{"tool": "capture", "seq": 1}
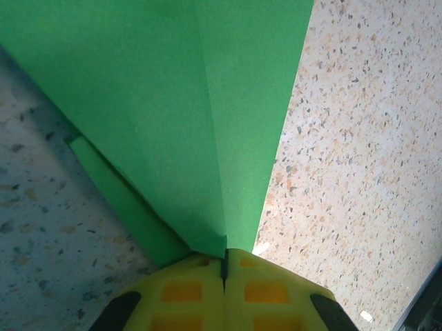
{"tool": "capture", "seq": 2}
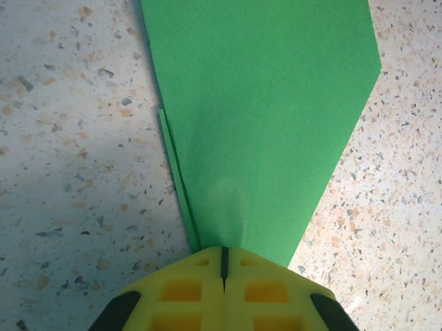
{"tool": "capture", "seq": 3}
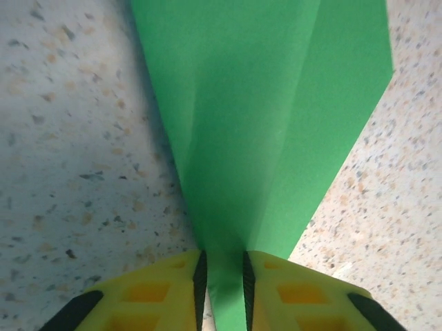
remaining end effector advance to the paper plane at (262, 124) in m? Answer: 0.032 m
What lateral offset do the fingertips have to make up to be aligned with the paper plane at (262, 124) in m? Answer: right by 0.014 m
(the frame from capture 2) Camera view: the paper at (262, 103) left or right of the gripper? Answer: right
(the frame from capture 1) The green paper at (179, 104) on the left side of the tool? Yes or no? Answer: yes
